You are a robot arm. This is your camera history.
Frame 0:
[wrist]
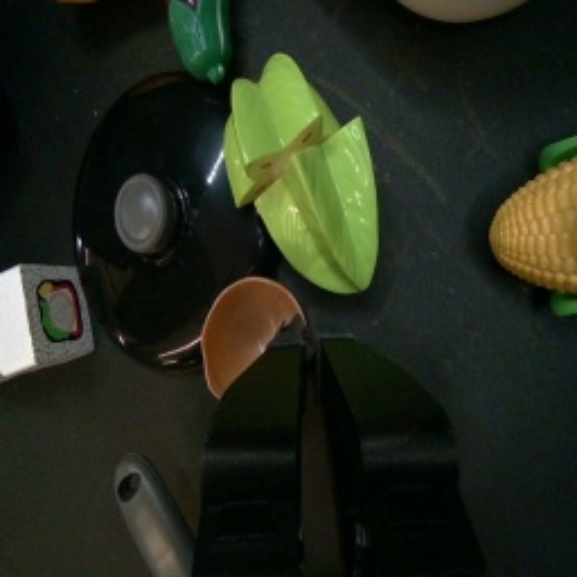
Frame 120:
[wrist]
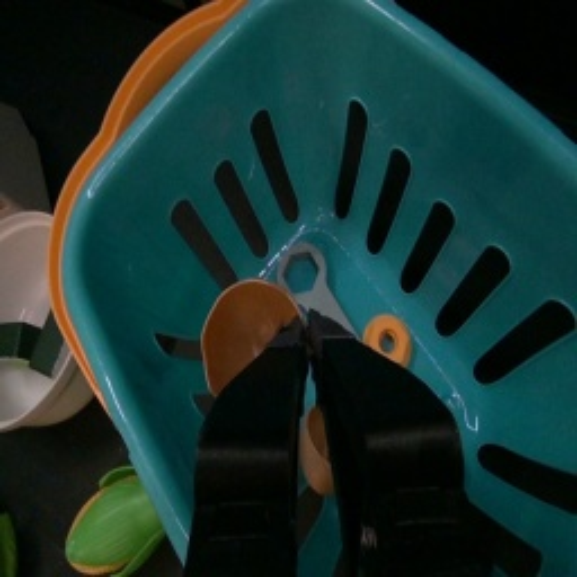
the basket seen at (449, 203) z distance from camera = 192 millimeters
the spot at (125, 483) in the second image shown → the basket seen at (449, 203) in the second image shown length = 241 millimeters
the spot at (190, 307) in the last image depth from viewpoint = 229 millimeters
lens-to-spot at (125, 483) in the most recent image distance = 234 millimeters
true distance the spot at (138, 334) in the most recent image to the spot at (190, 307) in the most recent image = 51 millimeters
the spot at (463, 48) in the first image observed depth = 157 millimeters
